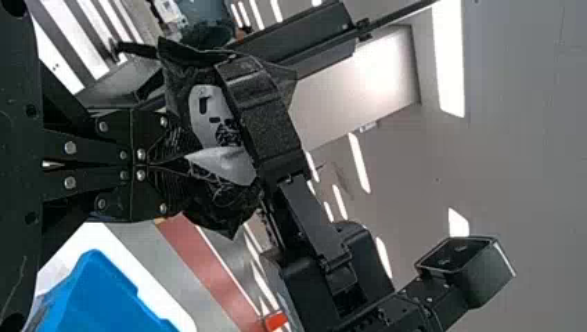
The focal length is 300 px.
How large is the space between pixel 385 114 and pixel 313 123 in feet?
2.325

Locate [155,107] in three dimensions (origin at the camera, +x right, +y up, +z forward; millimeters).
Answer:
(-1053, 441, 2276)

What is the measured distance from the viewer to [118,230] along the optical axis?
204.9cm

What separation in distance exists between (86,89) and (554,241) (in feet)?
12.422

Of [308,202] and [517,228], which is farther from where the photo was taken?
[517,228]

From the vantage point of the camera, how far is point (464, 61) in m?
2.128

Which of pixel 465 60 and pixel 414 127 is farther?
pixel 414 127

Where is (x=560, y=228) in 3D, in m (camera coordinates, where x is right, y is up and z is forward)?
(1.758, -0.425, 1.960)

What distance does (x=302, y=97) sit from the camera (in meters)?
2.516

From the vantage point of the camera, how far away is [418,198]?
377.4 cm

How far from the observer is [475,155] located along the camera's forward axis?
2.440m

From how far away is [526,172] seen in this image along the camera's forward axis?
6.635 ft

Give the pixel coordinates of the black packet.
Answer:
(218, 210)

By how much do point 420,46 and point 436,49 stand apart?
0.700 ft

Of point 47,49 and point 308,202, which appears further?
point 47,49

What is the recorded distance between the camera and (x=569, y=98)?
1.555m

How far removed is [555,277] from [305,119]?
223.1 centimetres

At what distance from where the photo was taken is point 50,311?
0.328 meters
